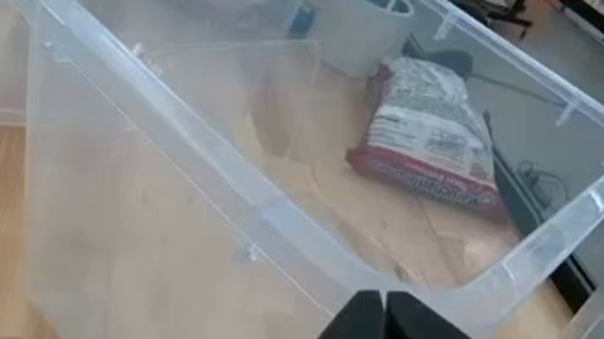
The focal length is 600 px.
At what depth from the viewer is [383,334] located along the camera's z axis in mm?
86

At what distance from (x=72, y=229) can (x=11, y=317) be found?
0.055 meters

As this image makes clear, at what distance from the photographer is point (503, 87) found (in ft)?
1.127

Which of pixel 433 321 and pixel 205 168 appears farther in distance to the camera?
pixel 205 168

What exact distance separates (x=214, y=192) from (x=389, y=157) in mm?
332

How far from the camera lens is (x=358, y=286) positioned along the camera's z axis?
12.3 centimetres

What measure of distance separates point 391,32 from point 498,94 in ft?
0.253

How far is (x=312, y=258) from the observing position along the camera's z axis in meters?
0.126

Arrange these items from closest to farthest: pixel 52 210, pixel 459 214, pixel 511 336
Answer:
pixel 52 210
pixel 511 336
pixel 459 214

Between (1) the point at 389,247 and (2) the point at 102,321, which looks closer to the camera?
(2) the point at 102,321

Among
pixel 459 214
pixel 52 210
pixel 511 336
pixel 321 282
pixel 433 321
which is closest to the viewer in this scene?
pixel 433 321

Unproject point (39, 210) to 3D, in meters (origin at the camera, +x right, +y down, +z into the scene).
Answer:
(-0.102, 0.017, 0.235)

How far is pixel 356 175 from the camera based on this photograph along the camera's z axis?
45.2 cm

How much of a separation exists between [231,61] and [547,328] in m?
0.269

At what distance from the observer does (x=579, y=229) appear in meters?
0.189

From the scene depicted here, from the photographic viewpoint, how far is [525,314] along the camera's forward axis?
39.1cm

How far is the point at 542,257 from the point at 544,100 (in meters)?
0.184

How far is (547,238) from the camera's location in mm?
179

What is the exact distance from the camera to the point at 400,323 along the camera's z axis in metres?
0.088

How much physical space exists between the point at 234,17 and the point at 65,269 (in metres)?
0.142

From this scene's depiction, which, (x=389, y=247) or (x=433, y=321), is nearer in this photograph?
(x=433, y=321)

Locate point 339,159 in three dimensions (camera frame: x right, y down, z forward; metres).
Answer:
(0.030, -0.007, 0.456)

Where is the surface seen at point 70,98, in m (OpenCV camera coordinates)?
(-0.073, -0.022, 0.194)
